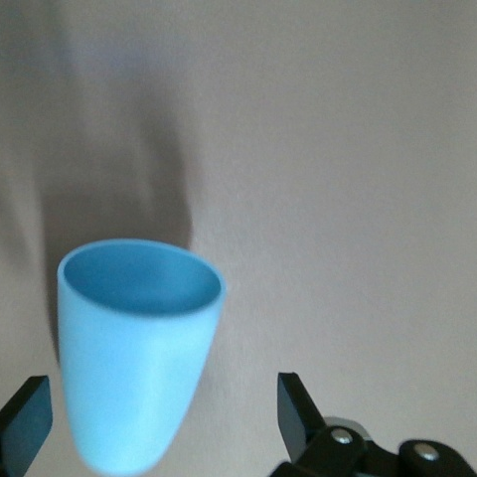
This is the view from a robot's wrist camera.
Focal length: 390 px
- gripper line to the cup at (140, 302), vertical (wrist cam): 2.2 cm up
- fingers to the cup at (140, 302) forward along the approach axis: 4.2 cm
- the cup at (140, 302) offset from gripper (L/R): 1.5 cm to the left
